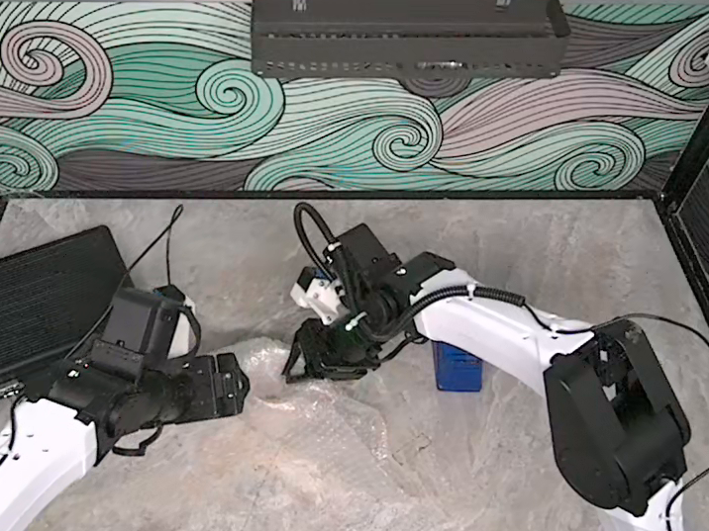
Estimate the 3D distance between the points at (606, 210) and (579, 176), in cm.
8.2
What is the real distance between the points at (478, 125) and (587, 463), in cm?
72.8
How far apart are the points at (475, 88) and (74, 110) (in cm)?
63.5
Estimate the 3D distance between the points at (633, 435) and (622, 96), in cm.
73.9
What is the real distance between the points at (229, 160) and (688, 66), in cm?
73.4
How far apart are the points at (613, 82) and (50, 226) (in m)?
0.934
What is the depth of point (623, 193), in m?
1.275
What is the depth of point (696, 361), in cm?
102.6
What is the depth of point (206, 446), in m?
0.946
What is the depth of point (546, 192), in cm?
127.8
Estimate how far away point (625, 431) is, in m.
0.565
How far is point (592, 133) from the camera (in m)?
1.192
